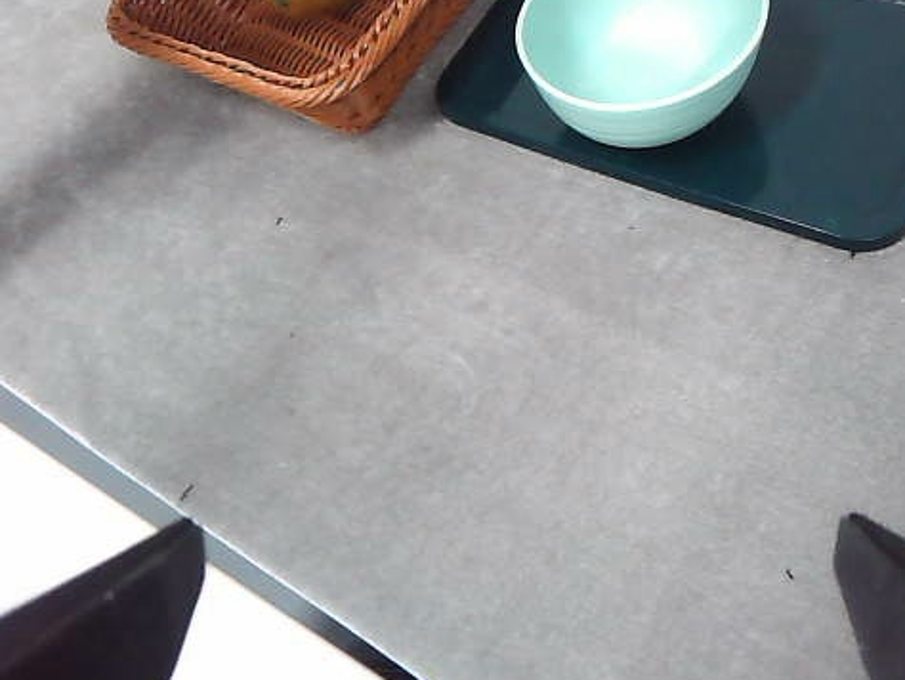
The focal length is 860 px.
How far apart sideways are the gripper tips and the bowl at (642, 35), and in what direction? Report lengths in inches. 2.6 in to the right
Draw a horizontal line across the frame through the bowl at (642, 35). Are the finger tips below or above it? Below
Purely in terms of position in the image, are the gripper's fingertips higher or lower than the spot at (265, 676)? Higher
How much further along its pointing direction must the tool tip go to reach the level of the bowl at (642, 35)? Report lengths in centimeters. Roughly 39.1 cm
